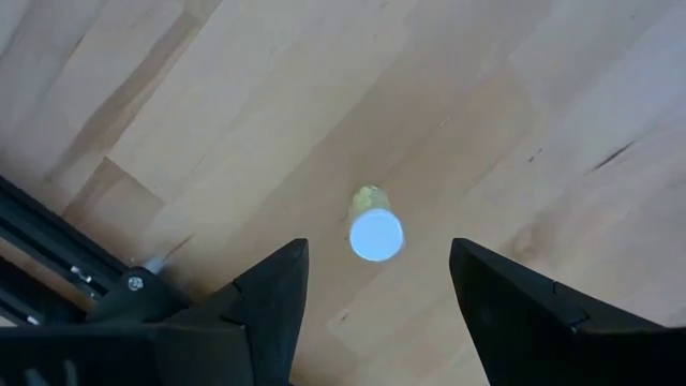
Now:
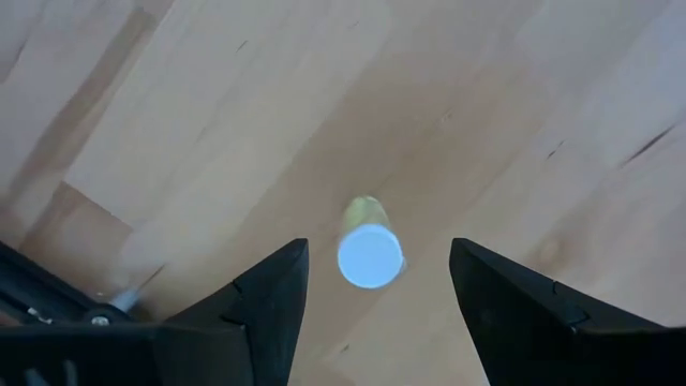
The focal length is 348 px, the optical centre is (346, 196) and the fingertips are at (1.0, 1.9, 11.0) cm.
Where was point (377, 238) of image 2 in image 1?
[384, 220]
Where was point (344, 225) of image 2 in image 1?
[353, 209]
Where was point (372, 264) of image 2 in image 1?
[378, 240]
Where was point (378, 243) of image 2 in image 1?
[385, 225]
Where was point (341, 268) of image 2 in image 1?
[351, 243]
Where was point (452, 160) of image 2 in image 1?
[448, 158]
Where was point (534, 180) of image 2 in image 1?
[515, 180]
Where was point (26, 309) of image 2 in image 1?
[69, 267]
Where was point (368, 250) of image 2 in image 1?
[376, 229]
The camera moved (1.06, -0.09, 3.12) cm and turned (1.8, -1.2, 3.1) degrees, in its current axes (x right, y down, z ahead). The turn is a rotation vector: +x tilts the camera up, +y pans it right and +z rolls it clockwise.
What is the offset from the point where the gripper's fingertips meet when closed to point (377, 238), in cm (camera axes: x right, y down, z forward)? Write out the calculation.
Same point in image 1: (384, 220)
Lens distortion: small
Corrected for the turn = (384, 220) rotated by (-1.8, 1.2, -3.1) degrees = (393, 229)
Shift in x = 393 - 377 = 16 px
Pixels from centre = 393 - 346 = 47 px
Depth = (focal length * move right - pixels from centre * move ahead) / shift = (348 * 1.06 - 47 * 3.12) / 16 = (368.88 - 146.64) / 16 = 222.24 / 16 = 13.9 cm
Right of the camera = (x - centre x) * depth / focal length = (377 - 346) * 13.9 / 348 = 1.2 cm
Down from the camera = (y - centre y) * depth / focal length = (238 - 196) * 13.9 / 348 = 1.7 cm
Offset = (right, down, depth) - fingertips = (1.2, 1.7, 13.9) - (1.0, 1.9, 11.0) = (0.2, -0.2, 2.9) cm
Would the fingertips close on that exact spot? no
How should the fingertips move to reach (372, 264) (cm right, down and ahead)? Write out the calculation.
Same point in image 1: (378, 240)
Lens distortion: small
Corrected for the turn = (378, 240) rotated by (-1.8, 1.2, -3.1) degrees = (388, 249)
Shift in x = 388 - 372 = 16 px
Pixels from centre = 388 - 346 = 42 px
Depth = (focal length * move right - pixels from centre * move ahead) / shift = (348 * 1.06 - 42 * 3.12) / 16 = (368.88 - 131.04) / 16 = 237.84 / 16 = 14.9 cm
Right of the camera = (x - centre x) * depth / focal length = (372 - 346) * 14.9 / 348 = 1.1 cm
Down from the camera = (y - centre y) * depth / focal length = (264 - 196) * 14.9 / 348 = 2.9 cm
Offset = (right, down, depth) - fingertips = (1.1, 2.9, 14.9) - (1.0, 1.9, 11.0) = (0.1, 1.0, 3.9) cm
Would the fingertips close on that exact spot? no
